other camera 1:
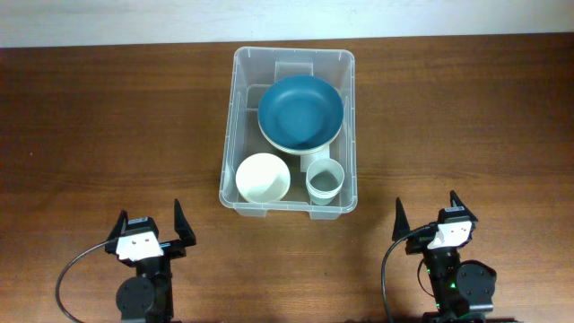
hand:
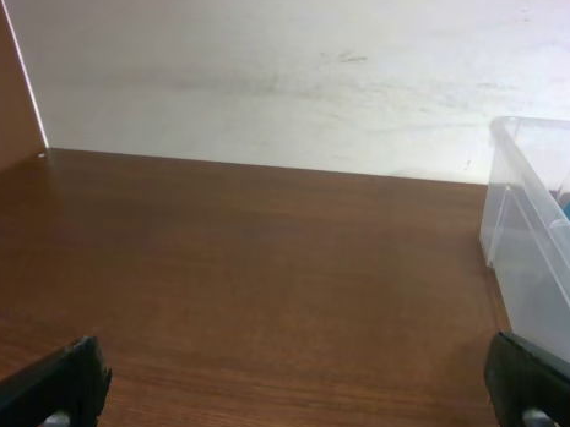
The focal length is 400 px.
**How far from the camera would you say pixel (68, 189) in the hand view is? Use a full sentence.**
Pixel (68, 189) in the hand view is at a depth of 57.6 cm.

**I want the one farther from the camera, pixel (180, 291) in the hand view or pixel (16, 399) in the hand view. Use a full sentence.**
Given pixel (180, 291) in the hand view and pixel (16, 399) in the hand view, the farther one from the lens is pixel (180, 291) in the hand view.

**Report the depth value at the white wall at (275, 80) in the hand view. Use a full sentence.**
In camera coordinates, the white wall at (275, 80) in the hand view has a depth of 58.5 cm.

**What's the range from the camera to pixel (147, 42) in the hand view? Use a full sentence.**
Pixel (147, 42) in the hand view has a depth from the camera of 60.3 cm.

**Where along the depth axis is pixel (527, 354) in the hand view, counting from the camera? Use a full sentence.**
The distance between the lens and pixel (527, 354) in the hand view is 7.8 cm.

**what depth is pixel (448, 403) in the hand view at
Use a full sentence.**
Pixel (448, 403) in the hand view has a depth from the camera of 27.4 cm.

